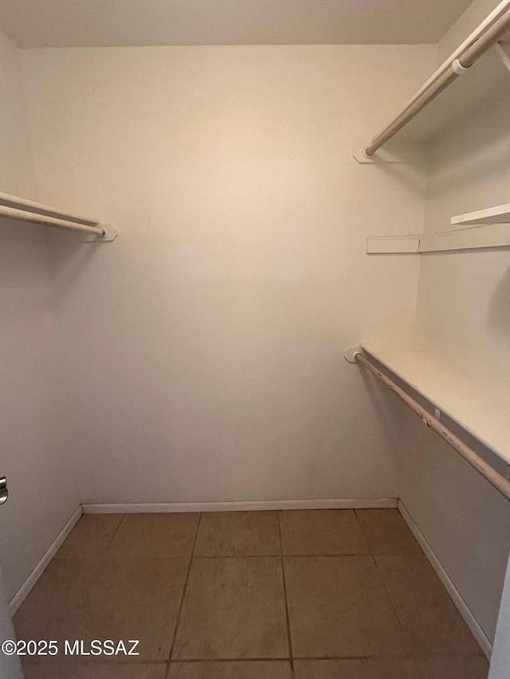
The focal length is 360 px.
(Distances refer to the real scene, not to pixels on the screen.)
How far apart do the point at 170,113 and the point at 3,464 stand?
5.13 ft

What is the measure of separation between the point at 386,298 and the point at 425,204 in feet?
1.46

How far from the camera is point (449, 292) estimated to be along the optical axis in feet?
4.72

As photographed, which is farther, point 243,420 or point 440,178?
point 243,420

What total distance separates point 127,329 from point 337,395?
42.4 inches

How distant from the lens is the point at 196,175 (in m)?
1.61

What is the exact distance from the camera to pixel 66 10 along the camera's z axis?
1297 millimetres

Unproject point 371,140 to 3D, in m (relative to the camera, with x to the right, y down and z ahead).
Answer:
(0.50, -0.85, 1.56)

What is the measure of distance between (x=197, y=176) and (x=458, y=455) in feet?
5.18

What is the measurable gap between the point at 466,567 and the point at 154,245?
5.95ft

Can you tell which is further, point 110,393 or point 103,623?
point 110,393

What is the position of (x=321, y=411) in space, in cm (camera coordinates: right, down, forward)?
(34, 36, 184)

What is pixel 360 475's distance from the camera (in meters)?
1.92

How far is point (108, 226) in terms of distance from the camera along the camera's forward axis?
1.64 m

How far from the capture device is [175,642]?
1.30m

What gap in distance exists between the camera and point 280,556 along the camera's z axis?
165 cm

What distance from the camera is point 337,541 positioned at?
1.73m

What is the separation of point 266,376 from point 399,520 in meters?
1.01

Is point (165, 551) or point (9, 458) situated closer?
point (9, 458)

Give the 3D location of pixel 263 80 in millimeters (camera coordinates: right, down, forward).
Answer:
(35, -1092, 1537)

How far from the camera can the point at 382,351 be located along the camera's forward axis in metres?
1.65
